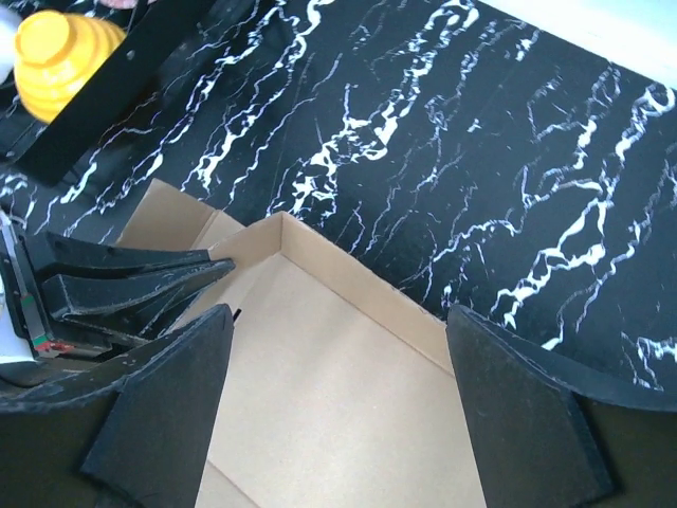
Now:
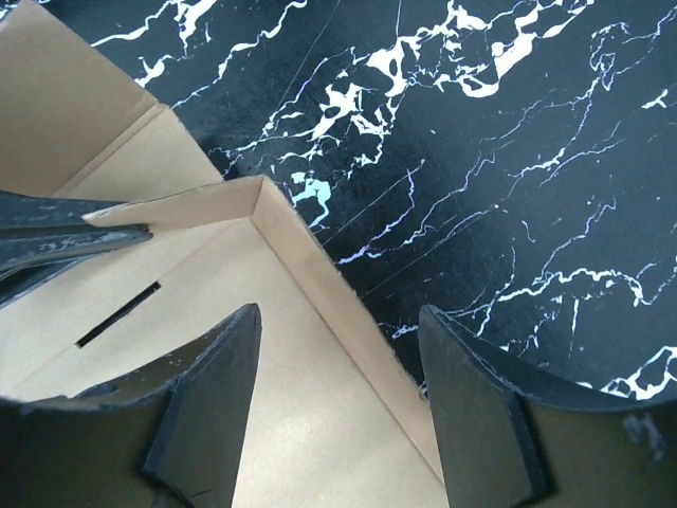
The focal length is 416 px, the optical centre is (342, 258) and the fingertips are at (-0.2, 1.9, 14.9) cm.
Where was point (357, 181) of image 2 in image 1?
[327, 226]
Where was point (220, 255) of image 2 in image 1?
[269, 279]
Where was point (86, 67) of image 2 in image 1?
[181, 200]
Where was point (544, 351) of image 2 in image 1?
[471, 280]
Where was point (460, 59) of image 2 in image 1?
[360, 143]
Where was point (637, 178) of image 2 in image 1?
[482, 167]
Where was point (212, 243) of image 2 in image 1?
[263, 274]
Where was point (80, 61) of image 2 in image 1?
[178, 199]
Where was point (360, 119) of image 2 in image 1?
[317, 193]
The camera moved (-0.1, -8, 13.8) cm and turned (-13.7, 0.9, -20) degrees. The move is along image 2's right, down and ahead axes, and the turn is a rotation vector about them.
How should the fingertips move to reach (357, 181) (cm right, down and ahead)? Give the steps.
Same point in image 1: (327, 226)
Lens distortion: small
Without the rotation = (327, 226) rotated by (13.7, -0.9, 20) degrees = (350, 119)
Parallax in y = 119 - 181 = -62 px
Pixels from centre = 119 - 258 = -139 px
Depth = (focal length * move down - pixels from centre * move ahead) / parallax = (416 * (-8) - (-139) * 13.8) / (-62) = (-3328 - (-1918.2)) / (-62) = -1409.8 / (-62) = 22.7 cm
Right of the camera = (x - centre x) * depth / focal length = (357 - 342) * 22.7 / 416 = 0.8 cm
Down from the camera = (y - centre y) * depth / focal length = (181 - 258) * 22.7 / 416 = -4.2 cm
From the fingertips = (right, down, depth) - fingertips = (0.8, -4.2, 22.7) - (-0.2, 1.9, 14.9) = (1.0, -6.1, 7.8) cm
Is that point where the fingertips would close? no
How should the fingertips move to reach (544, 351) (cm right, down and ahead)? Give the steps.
Same point in image 1: (471, 280)
Lens distortion: small
Without the rotation = (471, 280) rotated by (13.7, -0.9, 20) degrees = (466, 224)
Parallax in y = 224 - 351 = -127 px
Pixels from centre = 224 - 258 = -34 px
Depth = (focal length * move down - pixels from centre * move ahead) / parallax = (416 * (-8) - (-34) * 13.8) / (-127) = (-3328 - (-469.2)) / (-127) = -2858.8 / (-127) = 22.5 cm
Right of the camera = (x - centre x) * depth / focal length = (544 - 342) * 22.5 / 416 = 10.9 cm
Down from the camera = (y - centre y) * depth / focal length = (351 - 258) * 22.5 / 416 = 5.0 cm
From the fingertips = (right, down, depth) - fingertips = (10.9, 5.0, 22.5) - (-0.2, 1.9, 14.9) = (11.1, 3.1, 7.6) cm
Is that point where the fingertips would close? no
